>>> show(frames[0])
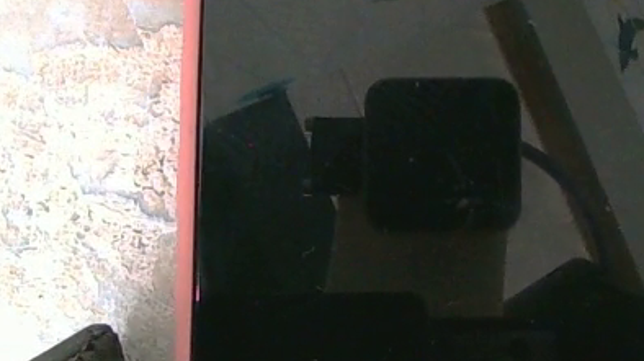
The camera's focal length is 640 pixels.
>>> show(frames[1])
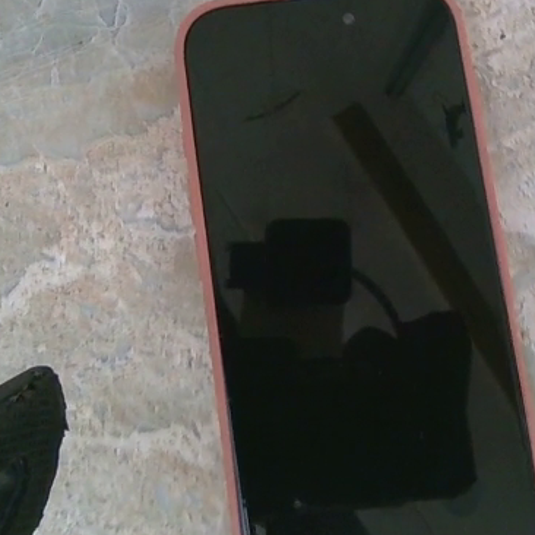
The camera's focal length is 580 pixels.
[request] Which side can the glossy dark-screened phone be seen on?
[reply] right
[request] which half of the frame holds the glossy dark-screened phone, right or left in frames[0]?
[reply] right
